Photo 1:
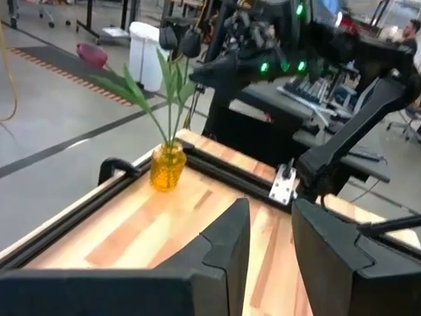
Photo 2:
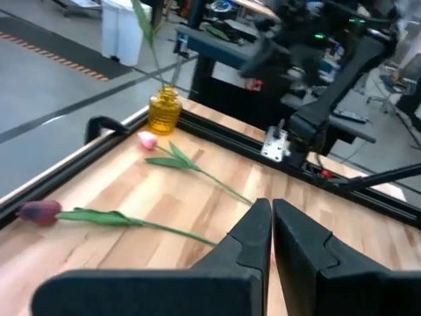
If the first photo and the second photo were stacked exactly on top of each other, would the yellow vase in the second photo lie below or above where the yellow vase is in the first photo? above
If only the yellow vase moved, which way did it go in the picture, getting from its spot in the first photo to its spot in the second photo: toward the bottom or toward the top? toward the top
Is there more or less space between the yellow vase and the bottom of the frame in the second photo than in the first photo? more
